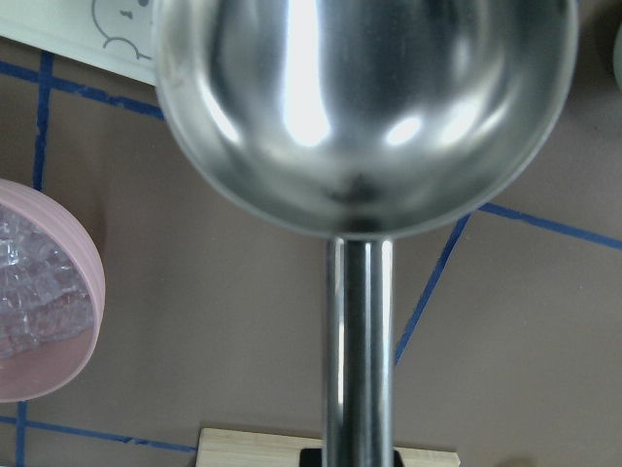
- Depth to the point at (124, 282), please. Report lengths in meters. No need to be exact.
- Approx. 0.45 m.
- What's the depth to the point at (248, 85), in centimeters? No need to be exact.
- Approx. 13 cm.
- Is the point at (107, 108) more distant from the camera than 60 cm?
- No.
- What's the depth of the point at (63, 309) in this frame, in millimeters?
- Approx. 408 mm.
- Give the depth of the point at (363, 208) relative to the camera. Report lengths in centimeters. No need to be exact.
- Approx. 12 cm.
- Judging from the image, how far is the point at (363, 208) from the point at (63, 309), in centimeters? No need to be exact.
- Approx. 38 cm.
